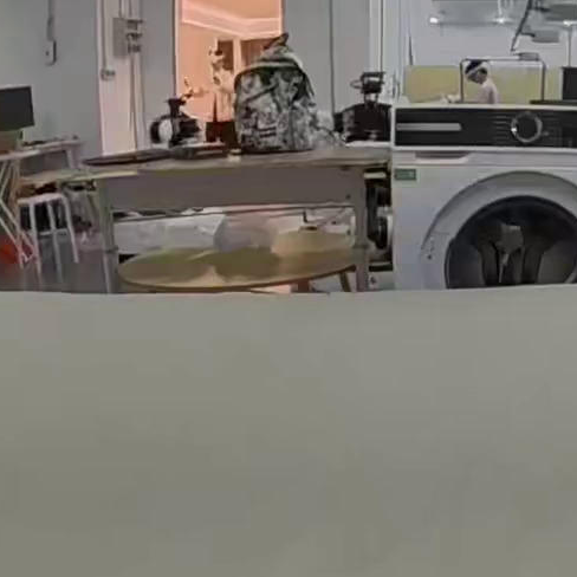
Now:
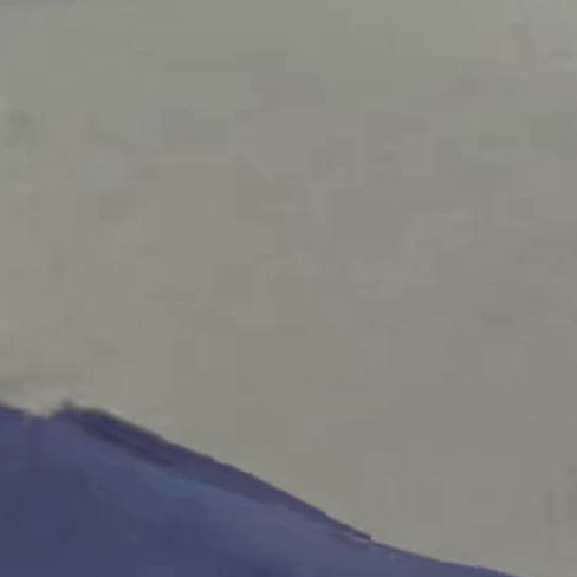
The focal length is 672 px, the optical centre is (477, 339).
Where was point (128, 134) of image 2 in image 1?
out of view
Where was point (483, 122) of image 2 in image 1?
out of view
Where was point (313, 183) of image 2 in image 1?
out of view
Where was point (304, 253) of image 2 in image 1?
out of view
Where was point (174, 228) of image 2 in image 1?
out of view
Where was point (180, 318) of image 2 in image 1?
out of view
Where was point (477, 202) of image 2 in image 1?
out of view
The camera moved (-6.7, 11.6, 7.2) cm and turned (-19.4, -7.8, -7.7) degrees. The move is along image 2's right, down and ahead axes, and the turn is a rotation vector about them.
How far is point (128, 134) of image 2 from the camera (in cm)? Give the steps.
Match in image 1: out of view, so can't triangulate
Depth ≈ 33.5 cm
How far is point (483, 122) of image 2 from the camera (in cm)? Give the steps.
Match in image 1: out of view, so can't triangulate
Depth ≈ 35.4 cm
